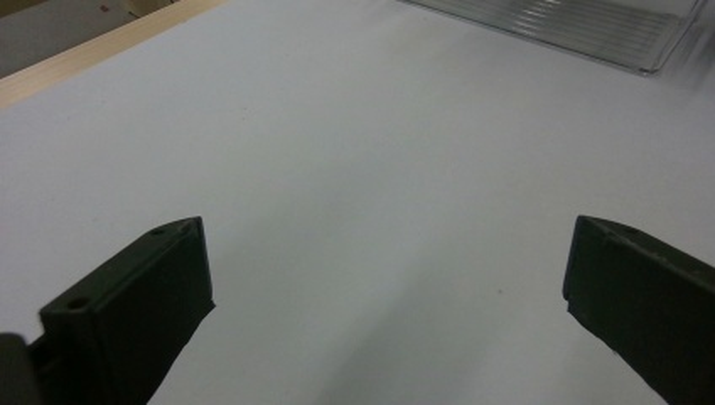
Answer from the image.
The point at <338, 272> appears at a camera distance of 18.0 cm.
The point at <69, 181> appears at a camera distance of 22.5 cm.
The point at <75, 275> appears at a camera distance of 18.3 cm.
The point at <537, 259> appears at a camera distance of 18.0 cm.
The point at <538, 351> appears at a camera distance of 15.3 cm.
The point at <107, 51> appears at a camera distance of 35.8 cm.
